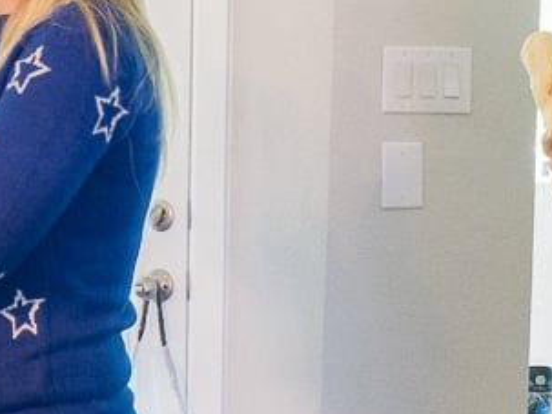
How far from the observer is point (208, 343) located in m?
1.92

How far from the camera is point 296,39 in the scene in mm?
1876

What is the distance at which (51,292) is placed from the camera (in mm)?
1013

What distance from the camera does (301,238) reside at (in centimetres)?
190

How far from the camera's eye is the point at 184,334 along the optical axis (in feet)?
6.63

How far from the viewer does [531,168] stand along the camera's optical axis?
195 cm

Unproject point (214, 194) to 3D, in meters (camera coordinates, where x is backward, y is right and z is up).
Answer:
(-1.90, -0.10, 0.02)

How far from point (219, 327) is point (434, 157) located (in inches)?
17.8

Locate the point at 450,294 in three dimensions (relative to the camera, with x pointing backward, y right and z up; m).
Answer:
(-1.94, 0.29, -0.15)

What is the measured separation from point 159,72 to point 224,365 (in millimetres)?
931

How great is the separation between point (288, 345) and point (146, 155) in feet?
2.94

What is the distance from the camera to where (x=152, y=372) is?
6.17 feet

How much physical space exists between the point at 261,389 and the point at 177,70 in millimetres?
551

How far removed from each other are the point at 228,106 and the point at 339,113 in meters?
0.18

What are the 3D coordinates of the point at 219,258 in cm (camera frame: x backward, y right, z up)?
(-191, -9, -8)

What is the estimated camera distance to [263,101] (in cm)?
188

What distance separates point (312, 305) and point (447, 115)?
0.39 m

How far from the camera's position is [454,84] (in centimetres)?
191
